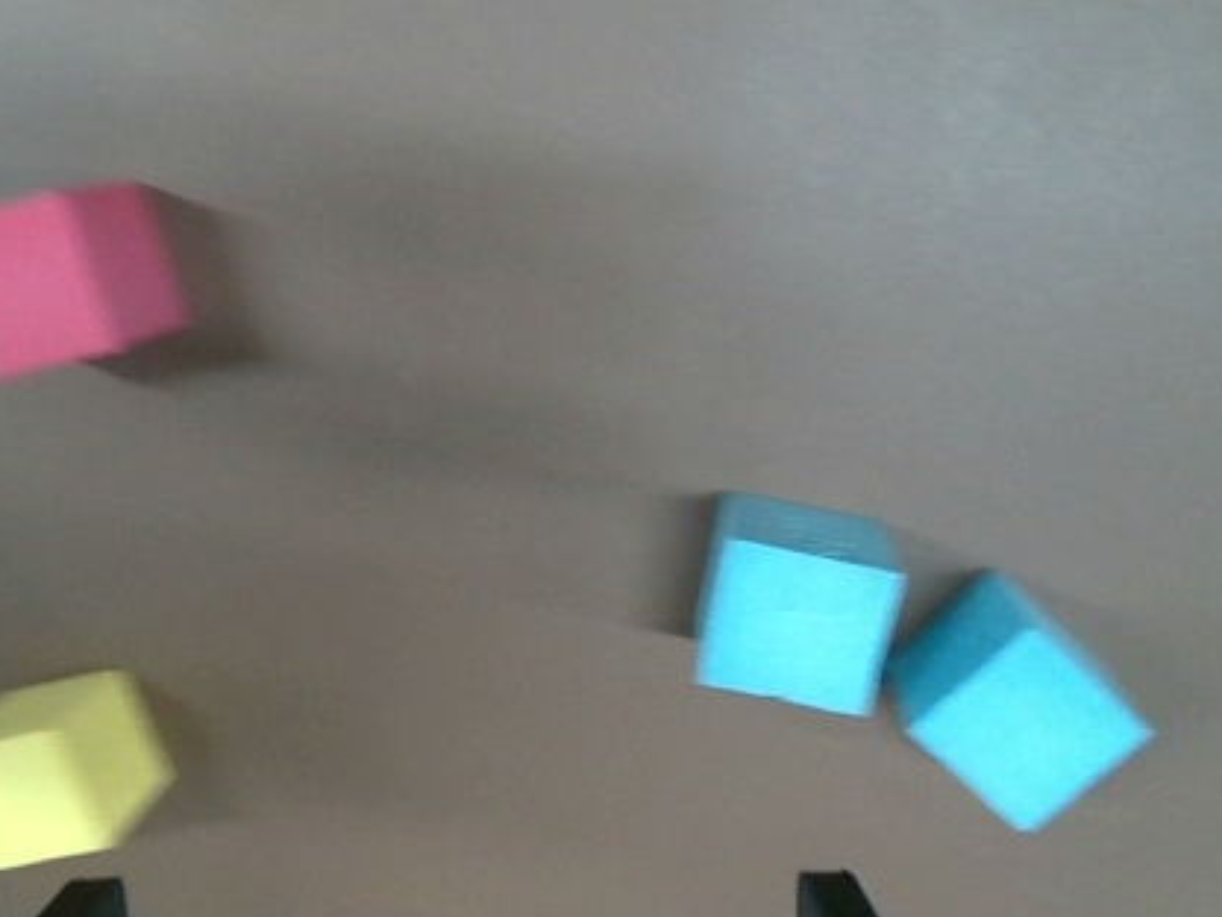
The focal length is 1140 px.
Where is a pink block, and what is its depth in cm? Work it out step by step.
Pixel: (48, 277)
Edges: (30, 194), (76, 358)
Span in pixels = √((76 - 30)² + (358 - 194)²) = 170 px
True span ≈ 6.0 cm
Distance = focal length × true span / span in pixels = 1140 × 6.0 / 170 = 40.2 cm
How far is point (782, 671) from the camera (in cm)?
41.7
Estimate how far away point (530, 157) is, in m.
0.431
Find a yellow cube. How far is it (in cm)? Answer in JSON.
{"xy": [48, 777], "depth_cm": 46.9}
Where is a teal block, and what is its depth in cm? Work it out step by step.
Pixel: (1009, 703)
Edges: (928, 623), (1092, 787)
Span in pixels = √((1092 - 928)² + (787 - 623)²) = 232 px
True span ≈ 8.3 cm
Distance = focal length × true span / span in pixels = 1140 × 8.3 / 232 = 40.8 cm
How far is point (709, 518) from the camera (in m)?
0.462
